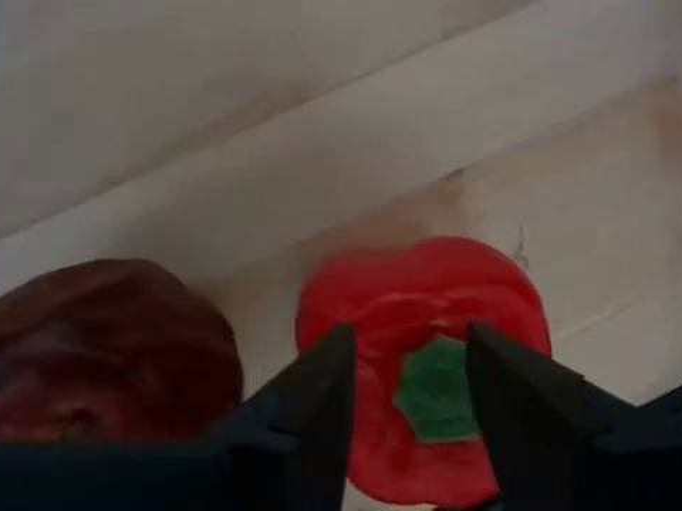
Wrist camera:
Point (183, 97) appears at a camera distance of 16.1 centimetres.
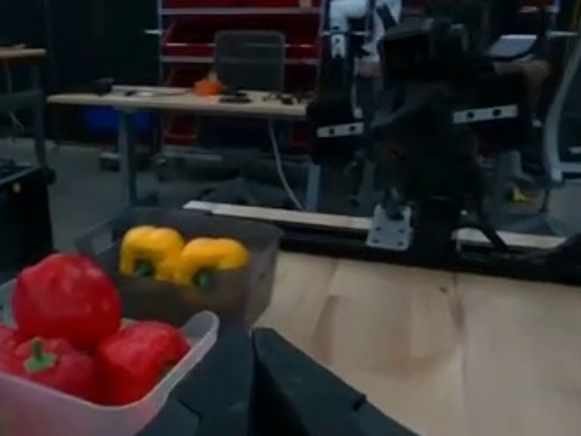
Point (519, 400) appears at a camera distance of 48.2 centimetres.
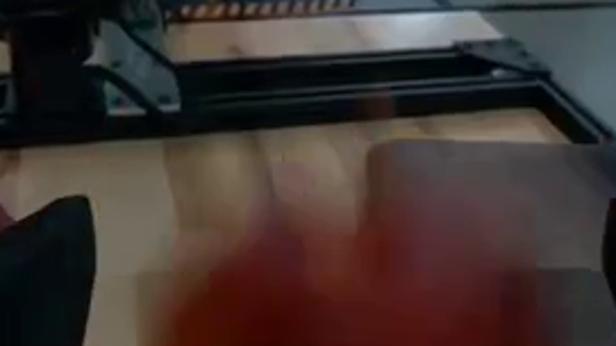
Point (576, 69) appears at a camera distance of 265.0 centimetres.
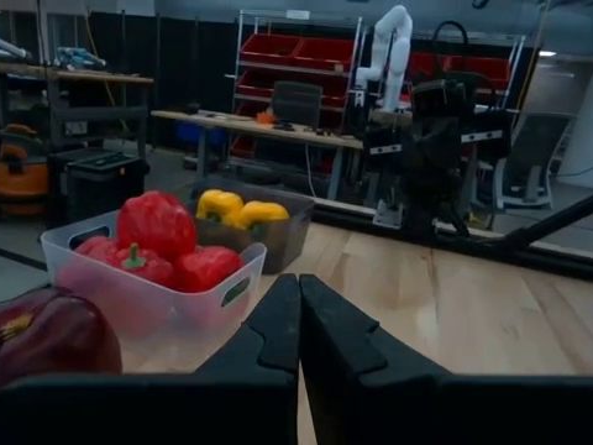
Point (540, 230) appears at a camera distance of 68.4 centimetres.
